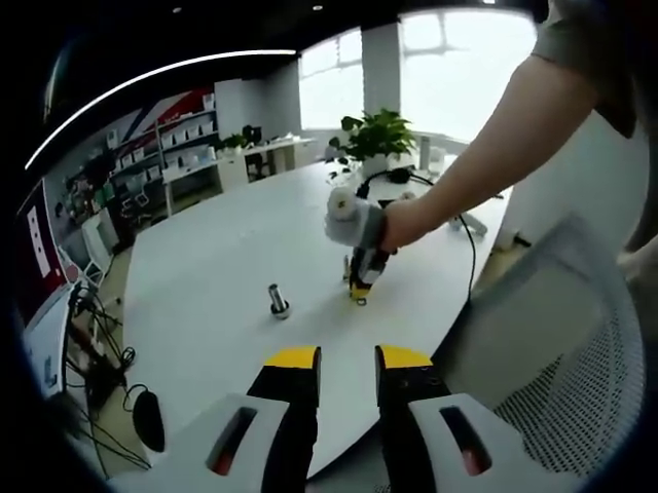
what depth is the potted plant at column 376, row 136 at
[A] 91 centimeters [B] 57 centimeters [C] 23 centimeters [D] 36 centimeters
[A] 91 centimeters
Please give distance of pixel column 244, row 337 from the potted plant at column 376, row 136.
[A] 207 centimeters [B] 95 centimeters
[B] 95 centimeters
Which of these is closer to the viewer: pixel column 282, row 187 or pixel column 322, row 135?
[A] pixel column 282, row 187 [B] pixel column 322, row 135
[A] pixel column 282, row 187
Please report the distance between the lens and pixel column 516, row 210.
[A] 182 centimeters [B] 40 centimeters [C] 19 centimeters [D] 86 centimeters
[A] 182 centimeters
How far does pixel column 422, row 114 sit from pixel column 282, row 187?
[A] 226 centimeters [B] 410 centimeters [C] 742 centimeters
[A] 226 centimeters
Work out how far pixel column 422, row 114 is from the camera's viewpoint.
[A] 451 centimeters [B] 1845 centimeters [C] 912 centimeters [D] 223 centimeters
[D] 223 centimeters
